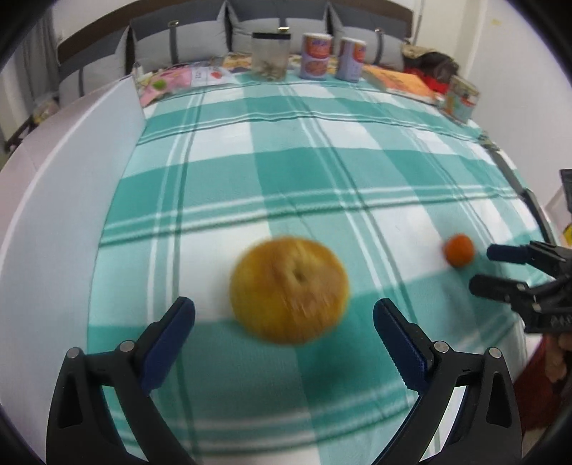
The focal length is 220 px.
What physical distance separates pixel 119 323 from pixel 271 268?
13.6cm

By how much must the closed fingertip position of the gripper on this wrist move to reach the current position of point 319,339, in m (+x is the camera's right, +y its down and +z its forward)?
(0.024, 0.034, 0.004)

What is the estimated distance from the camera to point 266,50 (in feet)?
1.11

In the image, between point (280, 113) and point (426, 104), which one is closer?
point (280, 113)

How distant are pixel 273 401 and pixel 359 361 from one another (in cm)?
6.2

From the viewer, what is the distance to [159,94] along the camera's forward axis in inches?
13.20

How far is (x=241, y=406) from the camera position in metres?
0.11

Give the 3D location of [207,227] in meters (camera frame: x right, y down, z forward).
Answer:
(-0.064, -0.008, 0.180)

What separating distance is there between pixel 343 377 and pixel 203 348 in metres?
0.10

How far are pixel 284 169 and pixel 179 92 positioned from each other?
350 millimetres

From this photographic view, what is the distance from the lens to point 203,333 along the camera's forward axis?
13.4 cm

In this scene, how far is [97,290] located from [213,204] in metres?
0.14

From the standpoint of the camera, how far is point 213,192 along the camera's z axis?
0.663 feet

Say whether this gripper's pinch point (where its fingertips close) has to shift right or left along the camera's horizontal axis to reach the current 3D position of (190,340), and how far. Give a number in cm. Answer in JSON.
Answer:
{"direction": "left", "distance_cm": 6.3}

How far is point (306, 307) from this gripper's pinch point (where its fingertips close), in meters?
0.03

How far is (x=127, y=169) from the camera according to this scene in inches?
8.86

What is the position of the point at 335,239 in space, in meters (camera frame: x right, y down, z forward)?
(0.043, 0.002, 0.178)

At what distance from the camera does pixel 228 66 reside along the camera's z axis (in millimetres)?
734

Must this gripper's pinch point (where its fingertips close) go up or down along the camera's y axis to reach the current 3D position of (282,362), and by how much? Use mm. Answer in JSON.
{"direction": "down", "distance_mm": 46}

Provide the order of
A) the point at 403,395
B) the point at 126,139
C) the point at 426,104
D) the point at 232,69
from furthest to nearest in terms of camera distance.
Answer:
1. the point at 232,69
2. the point at 426,104
3. the point at 126,139
4. the point at 403,395

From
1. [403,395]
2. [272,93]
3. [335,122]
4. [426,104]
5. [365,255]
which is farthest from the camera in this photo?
[426,104]

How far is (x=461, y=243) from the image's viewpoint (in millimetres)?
157

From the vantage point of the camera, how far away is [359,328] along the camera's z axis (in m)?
0.14

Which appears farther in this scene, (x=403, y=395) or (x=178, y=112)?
(x=178, y=112)

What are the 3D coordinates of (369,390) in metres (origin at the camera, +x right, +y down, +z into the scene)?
(0.058, 0.103, 0.113)

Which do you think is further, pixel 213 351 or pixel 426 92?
pixel 426 92

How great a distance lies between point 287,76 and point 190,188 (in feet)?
1.34
